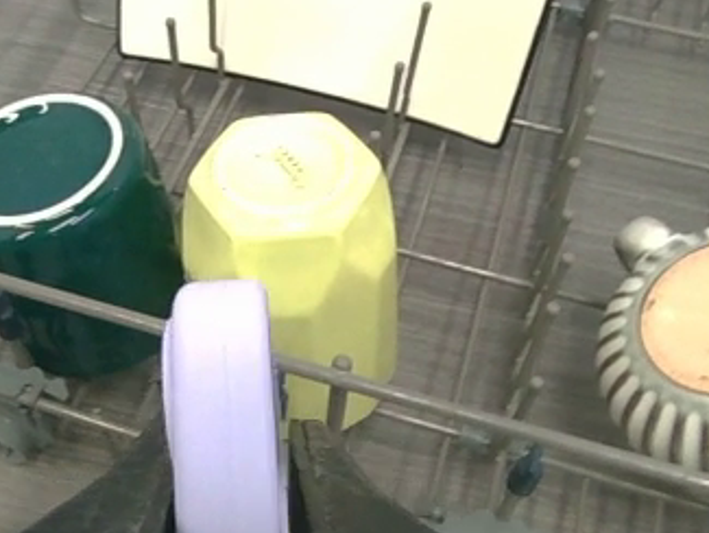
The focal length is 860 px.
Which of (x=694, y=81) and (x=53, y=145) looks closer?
(x=53, y=145)

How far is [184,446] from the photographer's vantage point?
10.4cm

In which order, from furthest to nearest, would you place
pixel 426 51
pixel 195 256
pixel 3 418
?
1. pixel 426 51
2. pixel 3 418
3. pixel 195 256

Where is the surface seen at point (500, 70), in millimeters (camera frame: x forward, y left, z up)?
(426, -68, 92)

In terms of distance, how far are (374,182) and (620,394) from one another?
11.8 cm

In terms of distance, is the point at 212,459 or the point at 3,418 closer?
the point at 212,459

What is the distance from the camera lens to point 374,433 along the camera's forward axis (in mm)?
389

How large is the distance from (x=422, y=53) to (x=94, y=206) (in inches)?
7.89

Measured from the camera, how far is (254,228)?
268mm

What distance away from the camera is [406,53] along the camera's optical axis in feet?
1.419

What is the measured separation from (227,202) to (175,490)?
0.589 feet

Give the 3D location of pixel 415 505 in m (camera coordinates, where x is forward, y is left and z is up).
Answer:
(0.371, -0.026, -0.104)

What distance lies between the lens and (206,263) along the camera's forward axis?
0.282 meters

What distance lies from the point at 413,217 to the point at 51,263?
21.8cm

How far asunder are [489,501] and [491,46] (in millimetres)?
210

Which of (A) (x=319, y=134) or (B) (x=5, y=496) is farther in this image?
(B) (x=5, y=496)

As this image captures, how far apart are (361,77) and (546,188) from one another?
11.7 centimetres

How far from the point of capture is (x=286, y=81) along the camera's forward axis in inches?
18.08

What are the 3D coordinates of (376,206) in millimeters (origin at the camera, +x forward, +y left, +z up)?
(284, -6, 19)

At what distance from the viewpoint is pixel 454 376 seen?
1.345 feet

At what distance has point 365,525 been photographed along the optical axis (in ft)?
0.304

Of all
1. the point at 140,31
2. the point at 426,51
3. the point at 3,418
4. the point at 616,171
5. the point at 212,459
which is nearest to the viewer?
the point at 212,459

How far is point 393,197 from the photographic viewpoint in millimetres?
469
